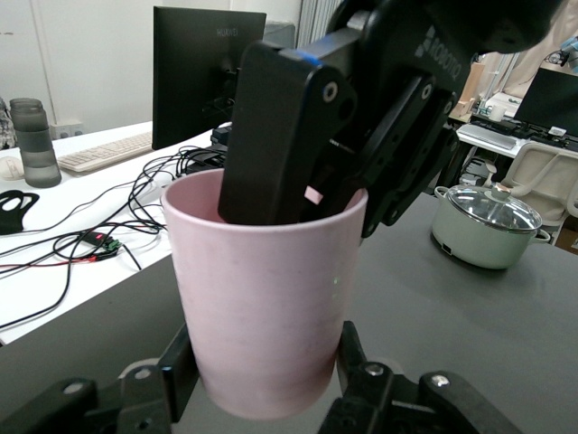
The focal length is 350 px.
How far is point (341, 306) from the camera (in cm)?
11.9
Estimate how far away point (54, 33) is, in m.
1.881
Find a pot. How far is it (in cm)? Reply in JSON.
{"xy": [484, 226], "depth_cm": 85.1}
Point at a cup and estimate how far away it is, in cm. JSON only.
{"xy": [265, 289], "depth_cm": 9.6}
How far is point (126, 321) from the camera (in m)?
0.606
